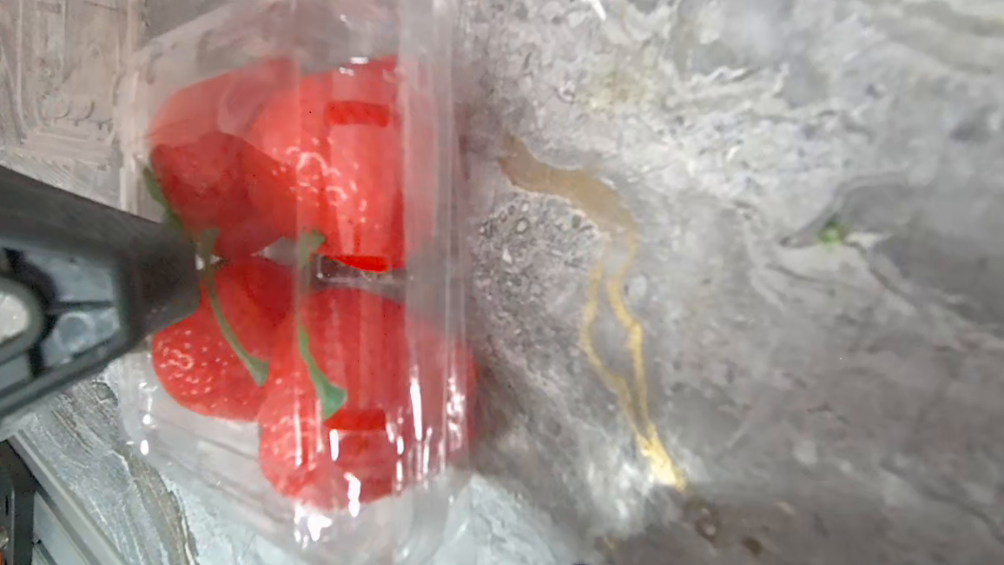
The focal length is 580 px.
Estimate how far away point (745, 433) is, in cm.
9.2
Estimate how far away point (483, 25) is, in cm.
11.9
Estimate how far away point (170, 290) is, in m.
0.10
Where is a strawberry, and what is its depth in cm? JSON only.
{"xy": [364, 410], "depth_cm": 10.3}
